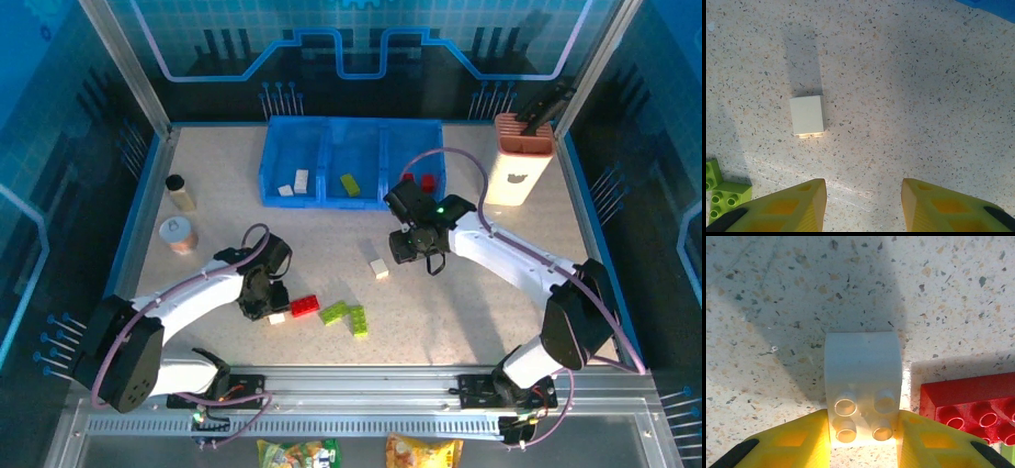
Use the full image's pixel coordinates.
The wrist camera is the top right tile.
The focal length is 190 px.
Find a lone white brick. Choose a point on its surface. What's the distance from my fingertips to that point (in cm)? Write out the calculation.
Where the fingertips would meet: pixel (863, 188), depth: about 9.3 cm
Lone white brick: pixel (807, 116), depth: about 19.1 cm
Forward = object depth - fingertip depth = 19.1 - 9.3 = 9.8 cm
Right of the fingertips: about -5.6 cm
Down from the fingertips: about -3.6 cm
Distance = sqrt(forward^2 + right^2 + down^2) = sqrt(9.8^2 + (-5.6)^2 + (-3.6)^2) = 11.8 cm
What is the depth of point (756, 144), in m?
0.209
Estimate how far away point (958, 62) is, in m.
0.203
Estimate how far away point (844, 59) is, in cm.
20.1
